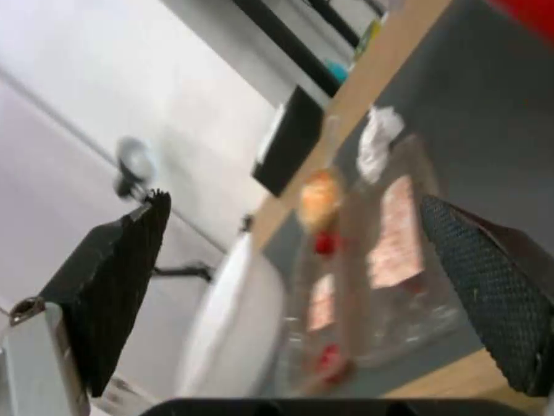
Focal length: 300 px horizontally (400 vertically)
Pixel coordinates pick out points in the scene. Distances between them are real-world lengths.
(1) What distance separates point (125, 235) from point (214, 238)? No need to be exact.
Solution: 113 centimeters.
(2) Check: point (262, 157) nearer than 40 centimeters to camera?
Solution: Nope.
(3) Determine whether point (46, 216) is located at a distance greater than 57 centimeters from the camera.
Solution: Yep.
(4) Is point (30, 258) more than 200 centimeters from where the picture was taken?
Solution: Nope.
